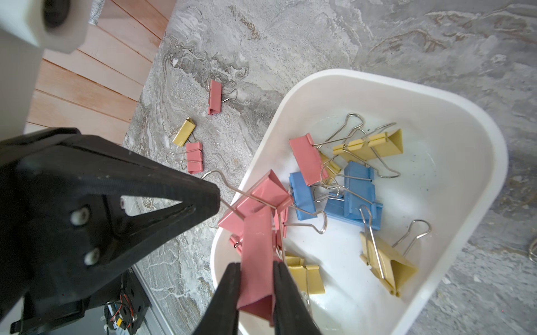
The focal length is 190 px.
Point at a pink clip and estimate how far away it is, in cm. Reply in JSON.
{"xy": [306, 154], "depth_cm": 20.5}
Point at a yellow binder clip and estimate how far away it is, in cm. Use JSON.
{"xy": [392, 268], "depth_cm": 14.7}
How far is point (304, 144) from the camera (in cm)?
20.8
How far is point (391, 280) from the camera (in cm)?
14.2
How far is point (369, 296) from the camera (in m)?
0.181
